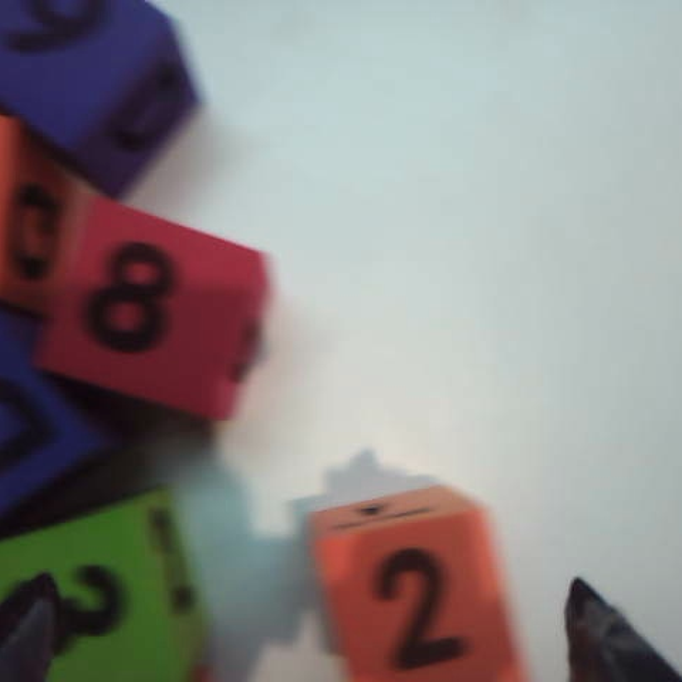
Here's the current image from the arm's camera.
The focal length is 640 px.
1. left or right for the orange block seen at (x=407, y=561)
Right.
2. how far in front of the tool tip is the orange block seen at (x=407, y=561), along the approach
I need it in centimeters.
5.9 cm.
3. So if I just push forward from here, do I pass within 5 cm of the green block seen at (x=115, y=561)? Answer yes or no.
No.
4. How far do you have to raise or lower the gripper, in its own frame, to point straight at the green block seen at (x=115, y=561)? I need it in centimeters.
5.1 cm down.
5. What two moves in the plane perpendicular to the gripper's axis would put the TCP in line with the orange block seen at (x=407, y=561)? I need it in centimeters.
1.8 cm to the right, 5.6 cm down.
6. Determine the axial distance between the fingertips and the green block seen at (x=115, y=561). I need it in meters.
0.054 m.
